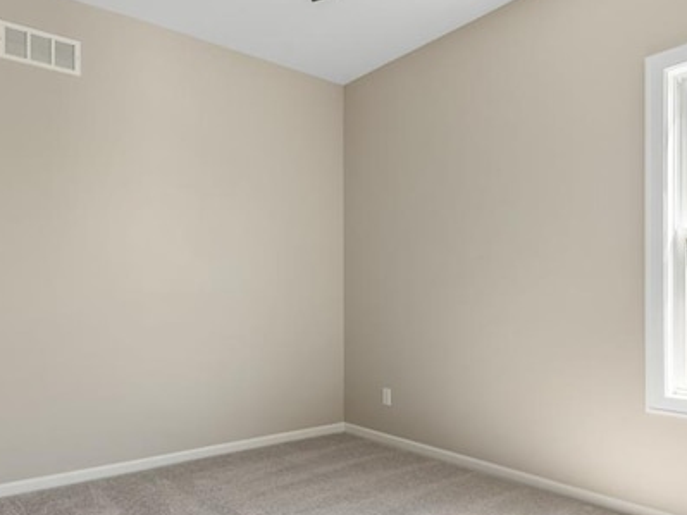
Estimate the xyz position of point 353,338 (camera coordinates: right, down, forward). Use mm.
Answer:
(84, 683, 4532)

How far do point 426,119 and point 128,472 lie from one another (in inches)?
123

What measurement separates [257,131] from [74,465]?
2.62 meters

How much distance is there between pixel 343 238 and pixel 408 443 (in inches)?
69.5

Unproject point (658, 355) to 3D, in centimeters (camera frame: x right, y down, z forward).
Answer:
(154, 49, 268)

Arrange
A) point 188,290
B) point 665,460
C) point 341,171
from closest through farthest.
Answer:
point 665,460
point 188,290
point 341,171

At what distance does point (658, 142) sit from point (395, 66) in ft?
6.93

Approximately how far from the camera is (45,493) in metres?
2.98

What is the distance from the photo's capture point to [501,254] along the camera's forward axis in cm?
345

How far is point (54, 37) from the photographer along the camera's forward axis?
3.32 meters

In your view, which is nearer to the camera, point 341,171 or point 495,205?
point 495,205

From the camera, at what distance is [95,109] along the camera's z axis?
136 inches

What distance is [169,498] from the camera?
2933mm

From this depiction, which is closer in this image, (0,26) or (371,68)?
(0,26)

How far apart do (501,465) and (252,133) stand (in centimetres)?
291

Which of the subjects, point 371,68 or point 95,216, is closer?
point 95,216

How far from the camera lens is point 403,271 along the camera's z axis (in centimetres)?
411

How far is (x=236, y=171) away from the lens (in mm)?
4088

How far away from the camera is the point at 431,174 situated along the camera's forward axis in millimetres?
3937

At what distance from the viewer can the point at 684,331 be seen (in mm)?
2720

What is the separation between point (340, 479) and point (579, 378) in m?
1.53

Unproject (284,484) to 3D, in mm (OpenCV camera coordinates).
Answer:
(-355, 1375, 3198)

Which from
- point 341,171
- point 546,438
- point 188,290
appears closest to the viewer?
point 546,438
